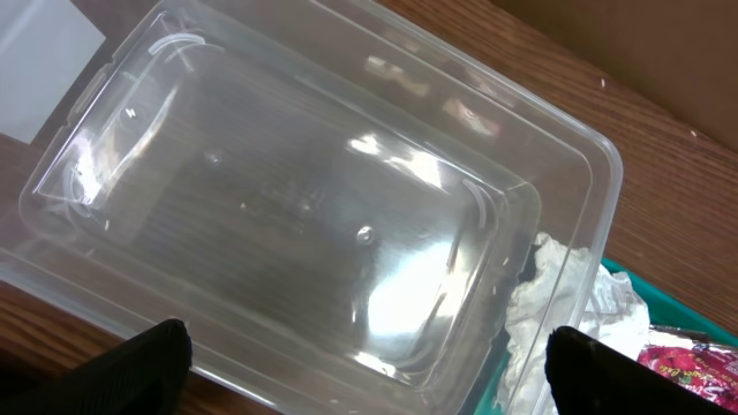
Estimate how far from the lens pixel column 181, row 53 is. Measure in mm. 271
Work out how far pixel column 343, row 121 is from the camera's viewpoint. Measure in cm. 28.1
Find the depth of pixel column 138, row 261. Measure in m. 0.247
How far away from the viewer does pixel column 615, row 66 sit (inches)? 12.6
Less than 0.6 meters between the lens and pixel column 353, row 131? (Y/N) Y
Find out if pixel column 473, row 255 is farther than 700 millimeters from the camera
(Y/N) N
